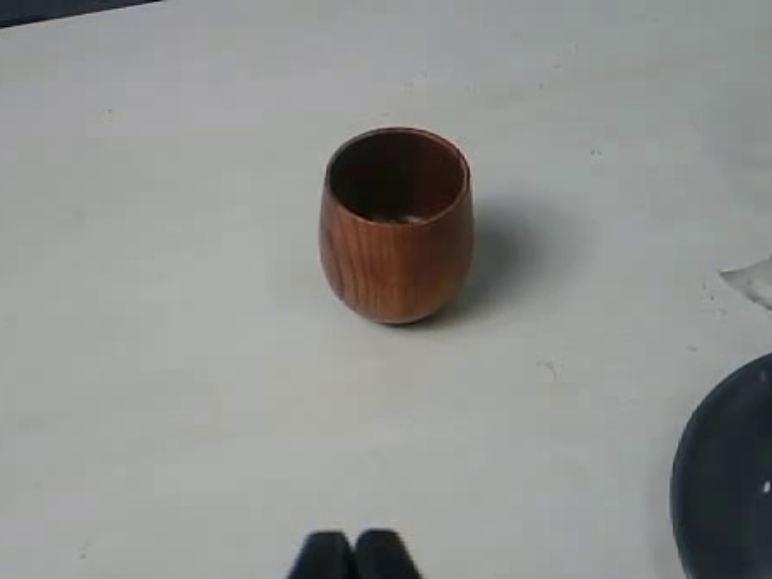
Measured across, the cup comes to 7.0 centimeters.
